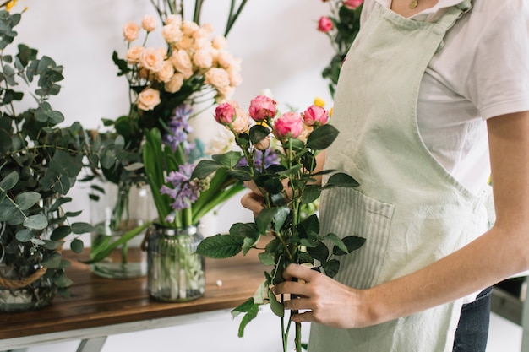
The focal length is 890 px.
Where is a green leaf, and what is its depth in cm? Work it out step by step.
Location: (220, 246)
Edge pixels: (197, 249), (242, 243)
Size in pixels = √((242 - 197)² + (249 - 243)²) = 45 px
True size ≈ 7.2 cm
Distance from the camera = focal length · true size / size in pixels = 890 · 7.2 / 45 = 142.4 cm
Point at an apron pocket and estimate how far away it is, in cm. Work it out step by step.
Location: (361, 224)
Edge pixels: (346, 188), (370, 286)
Size in pixels = √((370 - 346)² + (286 - 188)²) = 101 px
True size ≈ 16.4 cm
Distance from the camera = focal length · true size / size in pixels = 890 · 16.4 / 101 = 144.5 cm
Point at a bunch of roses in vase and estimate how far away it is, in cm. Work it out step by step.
Location: (161, 114)
Edge pixels: (102, 259), (192, 21)
Size in pixels = √((192 - 102)² + (259 - 21)²) = 254 px
True size ≈ 56.5 cm
Distance from the camera = focal length · true size / size in pixels = 890 · 56.5 / 254 = 198.0 cm
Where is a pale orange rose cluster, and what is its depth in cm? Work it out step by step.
Location: (182, 59)
Edge pixels: (127, 51), (240, 68)
Size in pixels = √((240 - 127)² + (68 - 51)²) = 114 px
True size ≈ 25.1 cm
Distance from the camera = focal length · true size / size in pixels = 890 · 25.1 / 114 = 196.0 cm
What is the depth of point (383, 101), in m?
1.364
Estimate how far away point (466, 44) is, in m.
1.286
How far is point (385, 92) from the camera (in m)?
1.364
